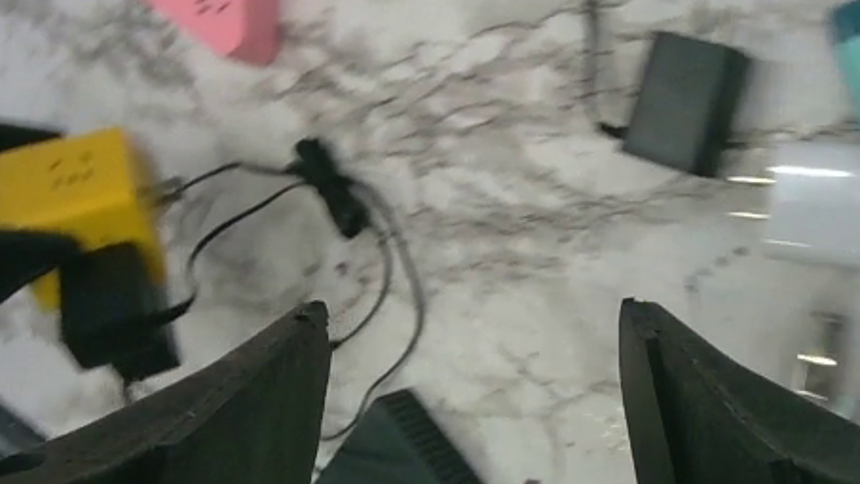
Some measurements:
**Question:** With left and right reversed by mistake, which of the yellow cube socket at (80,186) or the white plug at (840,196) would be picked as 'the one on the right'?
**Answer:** The yellow cube socket.

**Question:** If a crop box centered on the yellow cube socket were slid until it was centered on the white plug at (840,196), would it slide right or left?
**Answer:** Right.

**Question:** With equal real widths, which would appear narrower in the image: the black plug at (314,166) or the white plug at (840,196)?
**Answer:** The black plug.

